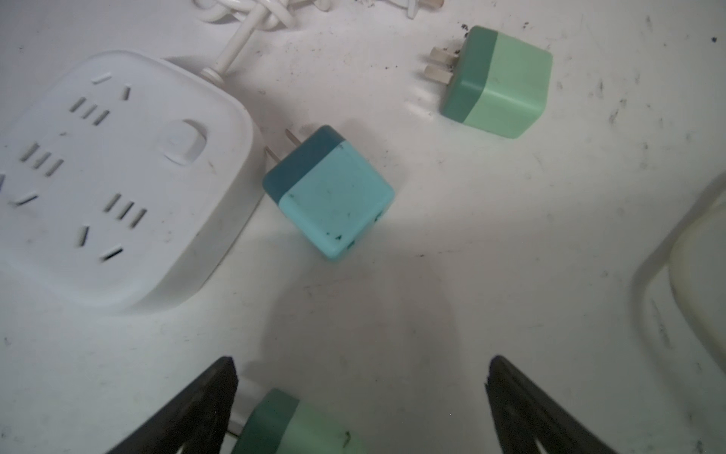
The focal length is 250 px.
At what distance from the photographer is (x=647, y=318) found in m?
0.123

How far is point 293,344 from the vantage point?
114mm

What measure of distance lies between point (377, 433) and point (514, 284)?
89 mm

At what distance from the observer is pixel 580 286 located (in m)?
0.126

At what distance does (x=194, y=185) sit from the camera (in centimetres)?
10.1

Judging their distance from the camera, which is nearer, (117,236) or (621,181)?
(117,236)

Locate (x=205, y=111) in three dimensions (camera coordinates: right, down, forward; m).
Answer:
(-0.068, -0.045, 0.110)

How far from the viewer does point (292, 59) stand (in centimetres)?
15.6

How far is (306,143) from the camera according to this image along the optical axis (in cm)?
11.2

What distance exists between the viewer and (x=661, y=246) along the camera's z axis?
133 mm

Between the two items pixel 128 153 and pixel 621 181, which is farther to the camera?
pixel 621 181

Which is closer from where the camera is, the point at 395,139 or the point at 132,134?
the point at 132,134

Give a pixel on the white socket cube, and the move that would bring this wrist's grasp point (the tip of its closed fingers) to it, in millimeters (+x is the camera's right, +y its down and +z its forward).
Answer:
[117,177], offset (-95, -67, 6)

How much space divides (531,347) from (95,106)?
0.713 feet

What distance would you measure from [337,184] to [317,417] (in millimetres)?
89

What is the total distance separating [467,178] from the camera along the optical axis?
0.139 metres

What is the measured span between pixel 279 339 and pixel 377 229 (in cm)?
6.6

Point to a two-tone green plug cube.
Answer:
(290, 426)

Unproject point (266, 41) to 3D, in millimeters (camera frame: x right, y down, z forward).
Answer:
(-60, -106, 160)
